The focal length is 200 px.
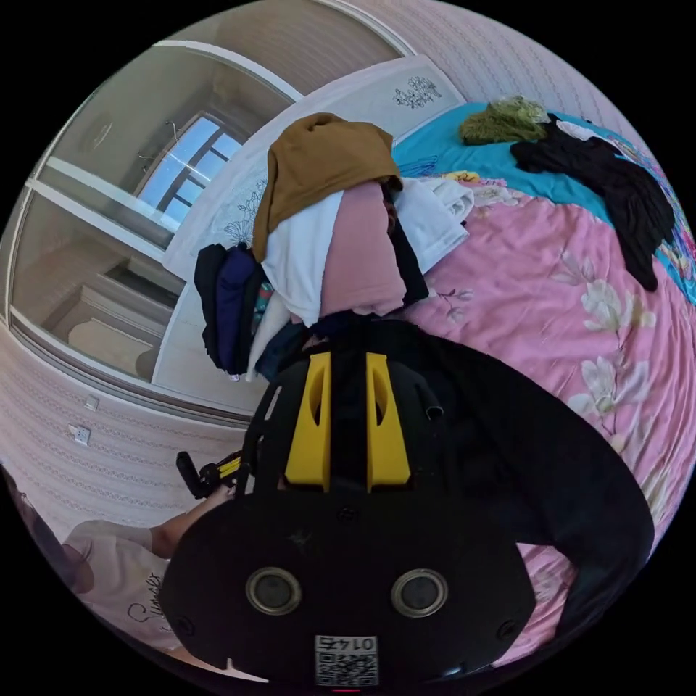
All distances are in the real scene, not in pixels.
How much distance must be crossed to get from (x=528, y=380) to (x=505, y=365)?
0.129 feet

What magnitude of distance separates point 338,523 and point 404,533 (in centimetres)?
1.7

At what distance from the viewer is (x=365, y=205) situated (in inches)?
8.63

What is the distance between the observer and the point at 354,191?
21.3 centimetres

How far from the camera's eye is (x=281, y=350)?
1.720 ft

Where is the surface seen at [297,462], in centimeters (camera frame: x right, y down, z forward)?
(-1.8, 3.6, 6.3)

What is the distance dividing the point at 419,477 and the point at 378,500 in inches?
0.71

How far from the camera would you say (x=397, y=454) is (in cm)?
6.5

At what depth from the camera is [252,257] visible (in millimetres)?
395

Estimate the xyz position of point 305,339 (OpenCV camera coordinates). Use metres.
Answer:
(-0.112, -0.042, 0.505)

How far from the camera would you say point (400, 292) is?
0.814 feet

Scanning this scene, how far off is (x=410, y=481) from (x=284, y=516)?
0.041 meters

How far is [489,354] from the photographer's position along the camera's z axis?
249mm

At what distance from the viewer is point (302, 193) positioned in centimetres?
22.2

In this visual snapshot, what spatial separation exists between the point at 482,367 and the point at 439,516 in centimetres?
25.2

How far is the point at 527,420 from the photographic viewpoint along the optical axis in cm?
18.8

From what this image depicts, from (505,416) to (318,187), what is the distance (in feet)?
1.243

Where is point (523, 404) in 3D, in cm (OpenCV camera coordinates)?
(22.1, 6.2, 19.7)
